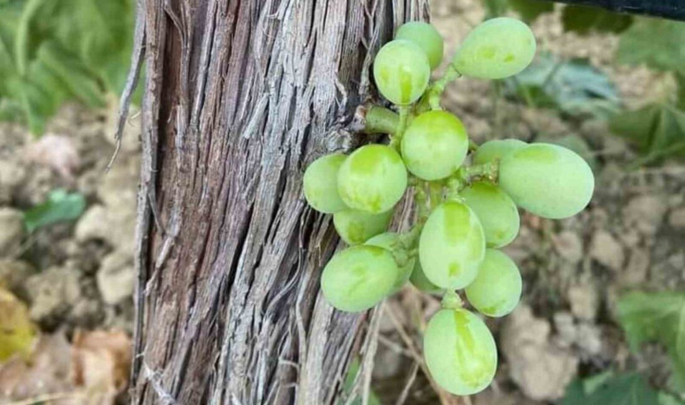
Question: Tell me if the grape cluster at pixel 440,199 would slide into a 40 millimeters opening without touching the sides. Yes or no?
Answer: No.

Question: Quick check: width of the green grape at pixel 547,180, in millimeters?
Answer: 17 millimeters.

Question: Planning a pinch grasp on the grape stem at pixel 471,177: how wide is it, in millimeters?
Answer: 4 millimeters.

